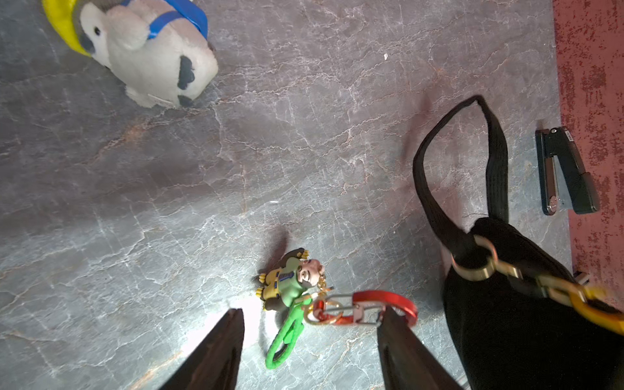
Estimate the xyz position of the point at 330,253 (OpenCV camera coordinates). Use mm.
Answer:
(23, 61, 237)

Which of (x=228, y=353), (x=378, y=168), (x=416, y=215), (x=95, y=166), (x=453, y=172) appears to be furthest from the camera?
(x=453, y=172)

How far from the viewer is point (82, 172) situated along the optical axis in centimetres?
15.7

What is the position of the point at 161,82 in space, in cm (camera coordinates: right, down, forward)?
(-9.5, -6.6, 14.0)

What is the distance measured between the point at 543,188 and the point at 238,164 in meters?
0.547

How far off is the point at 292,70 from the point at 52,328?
26.8cm

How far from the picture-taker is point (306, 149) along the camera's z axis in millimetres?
226

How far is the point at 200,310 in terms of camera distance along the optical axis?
18.7cm

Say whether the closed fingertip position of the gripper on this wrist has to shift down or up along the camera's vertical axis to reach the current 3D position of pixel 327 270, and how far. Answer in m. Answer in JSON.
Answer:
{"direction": "down", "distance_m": 0.027}

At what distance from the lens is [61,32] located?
13.1 centimetres

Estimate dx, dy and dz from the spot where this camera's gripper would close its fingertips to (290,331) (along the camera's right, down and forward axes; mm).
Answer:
(-17, 61, 93)

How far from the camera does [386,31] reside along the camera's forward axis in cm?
26.8

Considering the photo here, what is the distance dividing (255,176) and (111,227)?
11.3 centimetres

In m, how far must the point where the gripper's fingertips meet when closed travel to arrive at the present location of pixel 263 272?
0.123

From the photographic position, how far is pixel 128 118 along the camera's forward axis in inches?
6.61

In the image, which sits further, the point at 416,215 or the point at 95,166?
the point at 416,215

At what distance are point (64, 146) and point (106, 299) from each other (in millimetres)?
107

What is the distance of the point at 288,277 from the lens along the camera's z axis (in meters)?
0.175

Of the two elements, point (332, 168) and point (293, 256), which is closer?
point (293, 256)

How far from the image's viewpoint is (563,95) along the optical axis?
1.581ft

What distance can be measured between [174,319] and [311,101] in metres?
0.223

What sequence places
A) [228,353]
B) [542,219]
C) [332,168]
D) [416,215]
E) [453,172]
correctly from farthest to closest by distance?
[542,219]
[453,172]
[416,215]
[332,168]
[228,353]

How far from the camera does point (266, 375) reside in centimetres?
20.9

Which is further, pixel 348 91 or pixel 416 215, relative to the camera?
pixel 416 215

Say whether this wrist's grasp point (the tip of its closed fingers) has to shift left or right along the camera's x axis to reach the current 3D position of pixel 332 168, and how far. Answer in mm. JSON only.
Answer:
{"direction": "right", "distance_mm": 24}

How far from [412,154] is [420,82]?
0.302ft

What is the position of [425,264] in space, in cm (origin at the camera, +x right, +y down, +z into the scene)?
(15.5, 8.9, 29.3)
